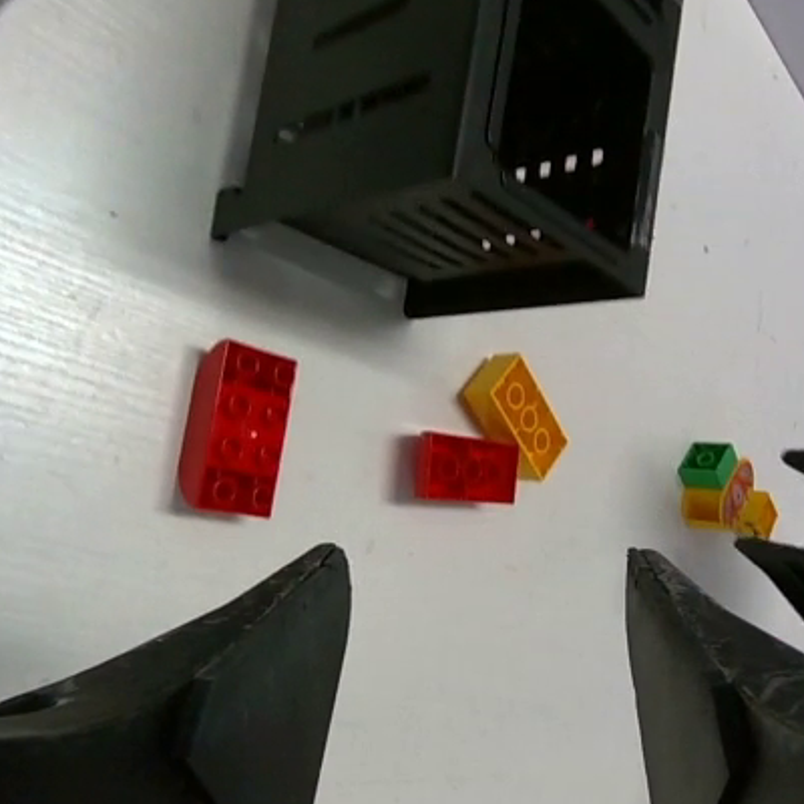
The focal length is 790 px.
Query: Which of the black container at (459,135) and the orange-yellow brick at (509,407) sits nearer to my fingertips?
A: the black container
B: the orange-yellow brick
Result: A
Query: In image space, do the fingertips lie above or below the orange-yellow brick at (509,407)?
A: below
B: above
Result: A
